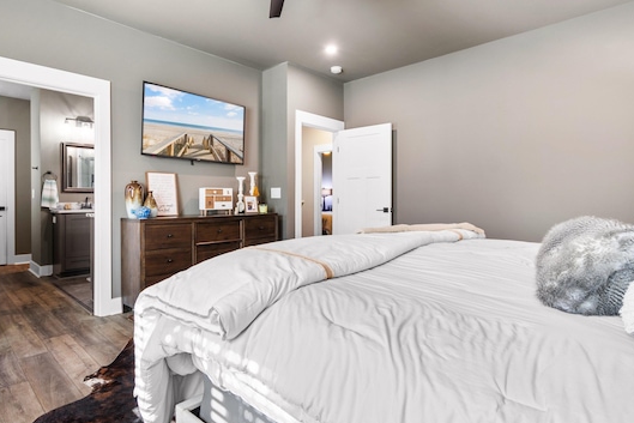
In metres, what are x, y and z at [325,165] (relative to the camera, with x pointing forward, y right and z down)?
(8.00, 0.17, -1.04)

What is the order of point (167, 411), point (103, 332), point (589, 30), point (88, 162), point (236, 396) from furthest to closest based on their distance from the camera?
point (88, 162) → point (589, 30) → point (103, 332) → point (167, 411) → point (236, 396)

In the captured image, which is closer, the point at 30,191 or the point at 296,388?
the point at 296,388

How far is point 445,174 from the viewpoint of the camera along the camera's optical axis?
4162 millimetres

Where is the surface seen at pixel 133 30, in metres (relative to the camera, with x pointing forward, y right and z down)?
(3.21, -1.75, -1.73)

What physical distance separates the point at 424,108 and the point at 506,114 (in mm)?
883

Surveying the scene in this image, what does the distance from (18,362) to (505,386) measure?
9.18 feet

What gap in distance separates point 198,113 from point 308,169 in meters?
3.14

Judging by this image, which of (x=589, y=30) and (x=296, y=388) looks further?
(x=589, y=30)

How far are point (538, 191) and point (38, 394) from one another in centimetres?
419

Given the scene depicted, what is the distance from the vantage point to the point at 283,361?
3.09 feet

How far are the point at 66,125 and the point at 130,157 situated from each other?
2548mm

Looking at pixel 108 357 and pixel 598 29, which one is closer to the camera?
pixel 108 357

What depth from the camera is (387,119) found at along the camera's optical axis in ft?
15.0

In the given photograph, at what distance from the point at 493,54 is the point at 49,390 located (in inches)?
181

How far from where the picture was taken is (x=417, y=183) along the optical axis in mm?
4365

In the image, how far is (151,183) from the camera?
3394 mm

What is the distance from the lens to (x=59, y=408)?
1.74m

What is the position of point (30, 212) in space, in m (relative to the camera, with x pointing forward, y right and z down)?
(5.35, -4.54, 0.02)

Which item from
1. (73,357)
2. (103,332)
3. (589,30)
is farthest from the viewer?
(589,30)

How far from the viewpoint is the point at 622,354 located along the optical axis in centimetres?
75

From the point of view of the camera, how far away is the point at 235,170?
4.18 metres

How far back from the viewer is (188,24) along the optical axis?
3.16m
